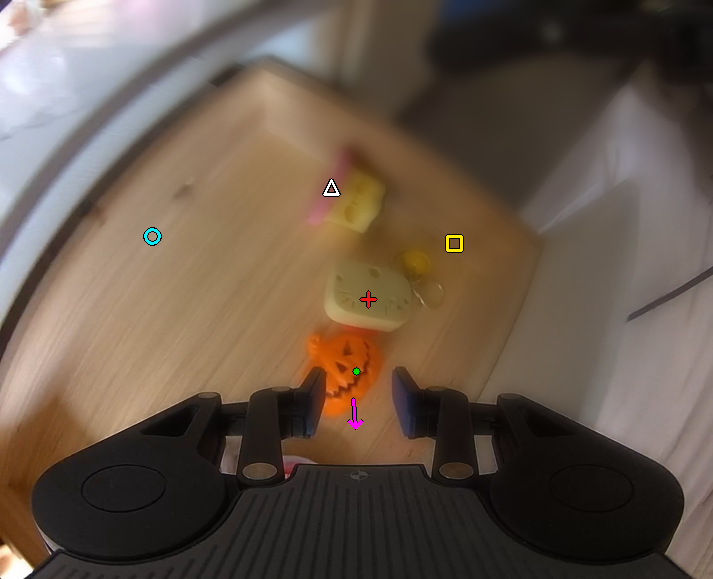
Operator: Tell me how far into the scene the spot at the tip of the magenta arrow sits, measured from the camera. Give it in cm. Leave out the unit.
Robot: 20.4
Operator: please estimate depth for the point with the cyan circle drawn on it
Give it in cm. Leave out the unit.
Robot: 19.7
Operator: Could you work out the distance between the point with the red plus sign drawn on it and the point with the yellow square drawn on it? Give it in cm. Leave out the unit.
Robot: 8.6
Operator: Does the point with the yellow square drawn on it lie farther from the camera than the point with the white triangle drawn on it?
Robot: yes
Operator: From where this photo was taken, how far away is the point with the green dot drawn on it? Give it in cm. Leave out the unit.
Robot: 17.8
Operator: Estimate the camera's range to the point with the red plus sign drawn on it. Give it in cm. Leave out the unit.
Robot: 19.1
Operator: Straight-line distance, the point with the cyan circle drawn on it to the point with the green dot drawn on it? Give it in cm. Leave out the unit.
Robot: 16.7
